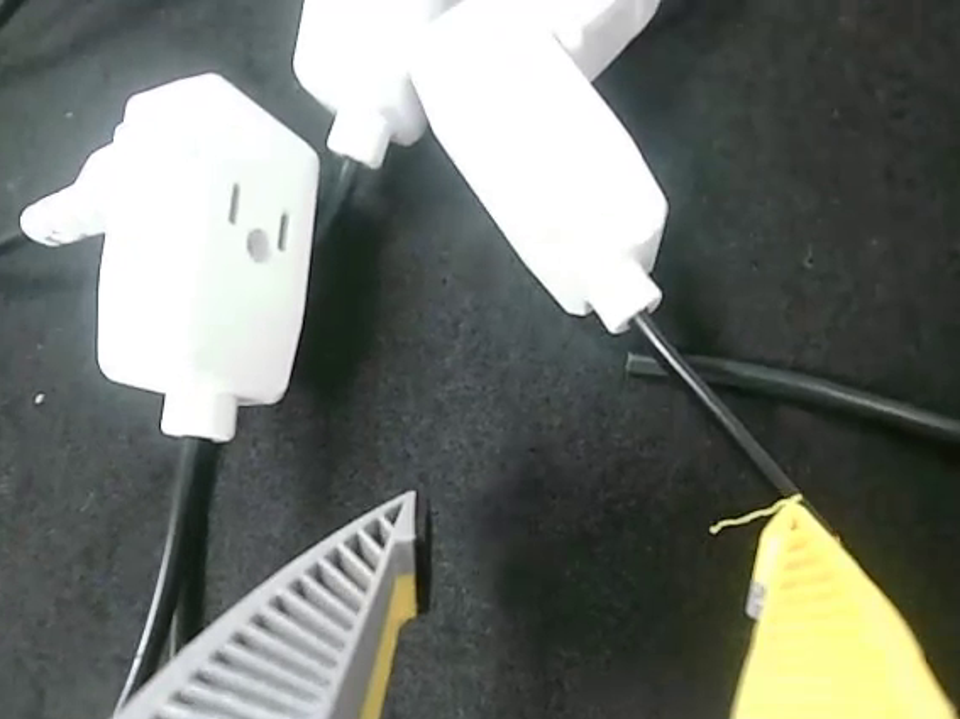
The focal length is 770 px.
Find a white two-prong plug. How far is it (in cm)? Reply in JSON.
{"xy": [198, 193], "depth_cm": 12.0}
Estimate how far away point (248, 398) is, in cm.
12.8
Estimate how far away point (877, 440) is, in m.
0.126
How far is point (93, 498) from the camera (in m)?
0.159
